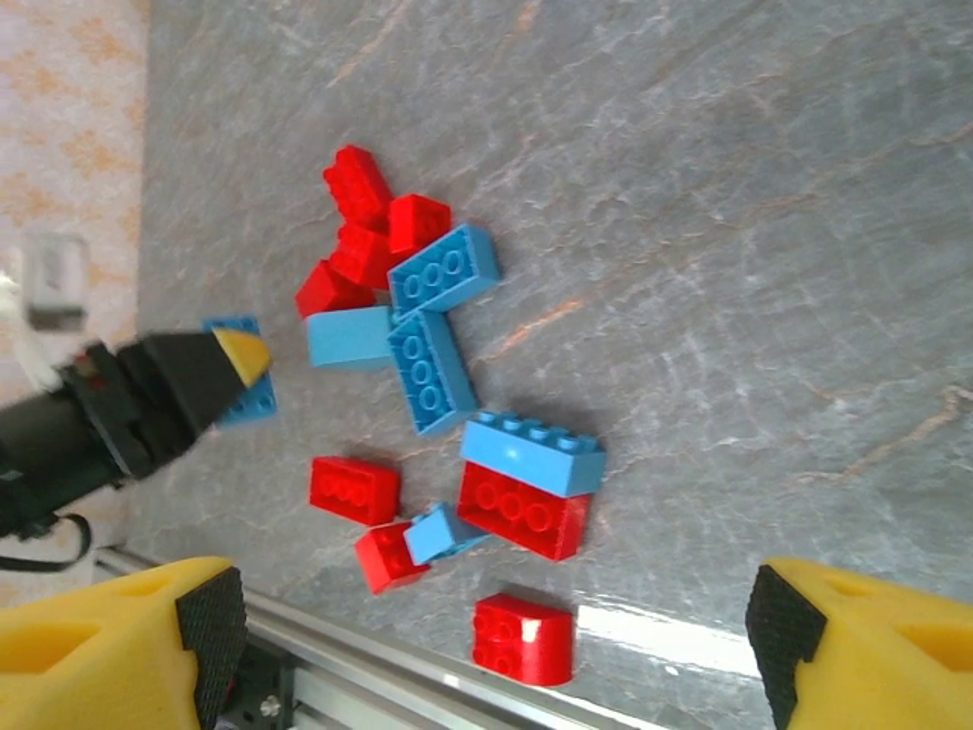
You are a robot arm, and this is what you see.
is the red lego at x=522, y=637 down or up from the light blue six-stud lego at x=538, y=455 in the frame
down
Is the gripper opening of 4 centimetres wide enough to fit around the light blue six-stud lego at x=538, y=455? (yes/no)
yes
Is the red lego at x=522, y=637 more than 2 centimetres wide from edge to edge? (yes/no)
yes
